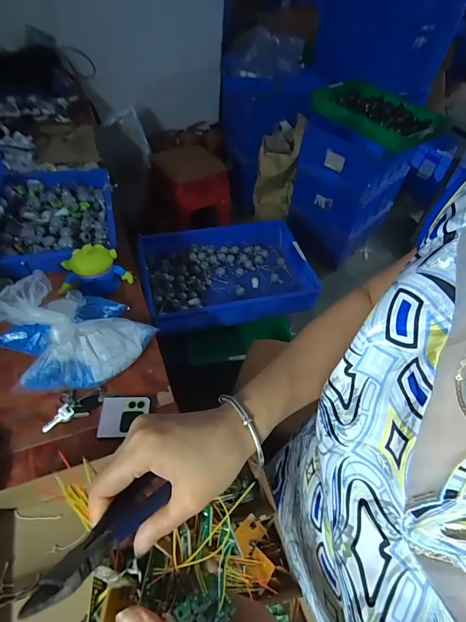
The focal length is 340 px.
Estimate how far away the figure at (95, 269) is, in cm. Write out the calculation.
Edges: (58, 290), (134, 279)
True span ~ 18.0 cm
Apparent span = sqrt((134 - 58)**2 + (290 - 279)**2) = 77 px
Depth = focal length * true span / apparent span = 340 * 18.0 / 77 = 79.5 cm
